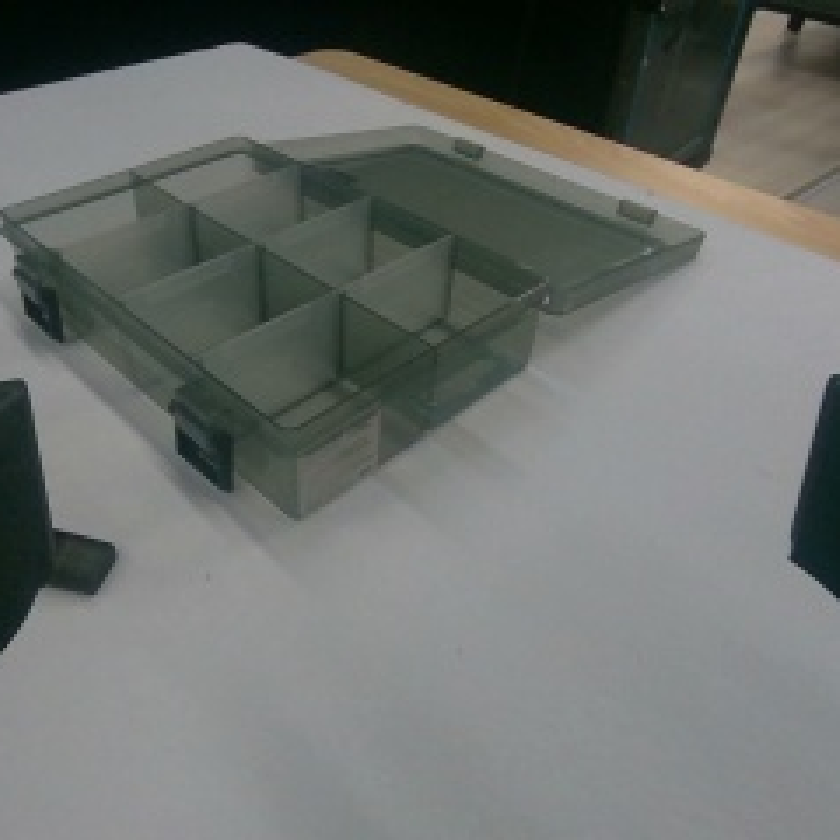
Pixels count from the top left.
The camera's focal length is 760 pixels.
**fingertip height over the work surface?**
Approximately 11.0cm

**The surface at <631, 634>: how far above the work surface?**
Approximately 0.0cm

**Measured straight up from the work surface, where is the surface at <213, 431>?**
Approximately 2.8cm

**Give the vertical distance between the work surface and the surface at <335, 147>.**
Approximately 1.8cm

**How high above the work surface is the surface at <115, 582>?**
Approximately 0.0cm

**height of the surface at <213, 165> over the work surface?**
Approximately 3.4cm

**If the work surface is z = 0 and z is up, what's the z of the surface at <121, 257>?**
Approximately 3.0cm

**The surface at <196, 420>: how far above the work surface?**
Approximately 2.8cm

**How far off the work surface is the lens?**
Approximately 18.9cm

